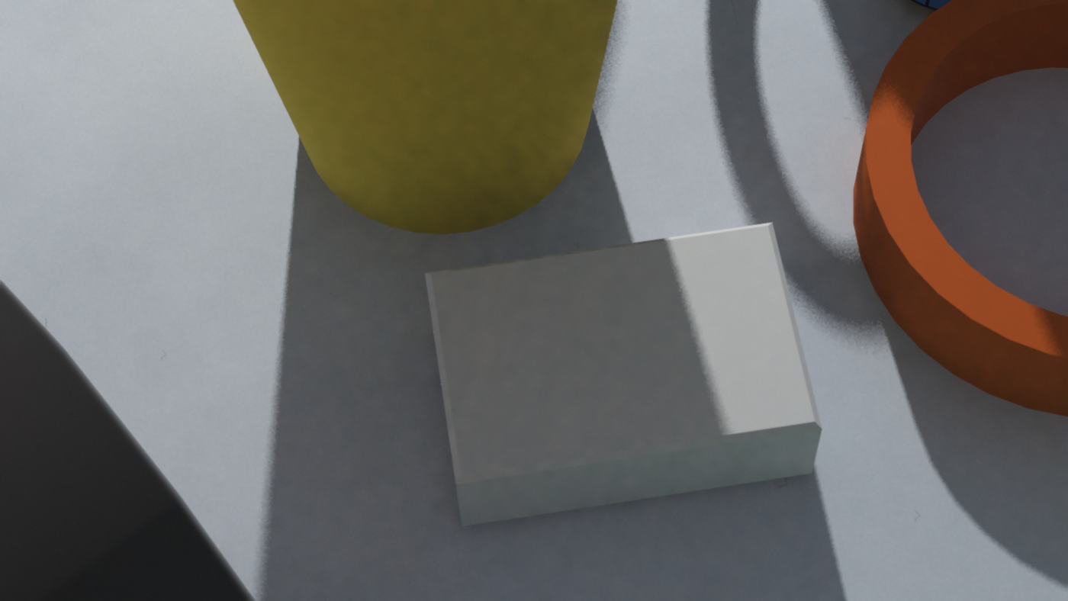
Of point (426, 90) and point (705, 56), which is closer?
point (426, 90)

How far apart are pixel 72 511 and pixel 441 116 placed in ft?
0.65

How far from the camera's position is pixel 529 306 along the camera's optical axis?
408 millimetres

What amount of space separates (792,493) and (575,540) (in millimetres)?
44

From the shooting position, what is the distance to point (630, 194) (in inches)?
17.58

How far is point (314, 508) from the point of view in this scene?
0.41 m

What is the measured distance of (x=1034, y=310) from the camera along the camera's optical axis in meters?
0.40

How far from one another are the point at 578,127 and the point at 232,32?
89 mm

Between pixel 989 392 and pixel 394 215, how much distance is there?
0.13 meters

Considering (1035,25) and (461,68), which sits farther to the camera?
(1035,25)

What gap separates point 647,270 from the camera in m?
0.41

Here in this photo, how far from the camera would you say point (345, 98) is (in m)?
0.39

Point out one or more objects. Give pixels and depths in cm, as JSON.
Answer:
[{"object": "block", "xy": [622, 374], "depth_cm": 40.1}]

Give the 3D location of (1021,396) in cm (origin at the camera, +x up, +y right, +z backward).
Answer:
(-1.9, 9.7, -41.8)

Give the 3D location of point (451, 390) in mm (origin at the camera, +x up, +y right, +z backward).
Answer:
(-17, -16, -400)

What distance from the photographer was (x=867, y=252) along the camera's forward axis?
0.43 m

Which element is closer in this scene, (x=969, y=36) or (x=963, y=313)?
(x=963, y=313)

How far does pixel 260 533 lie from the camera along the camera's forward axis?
0.41 m
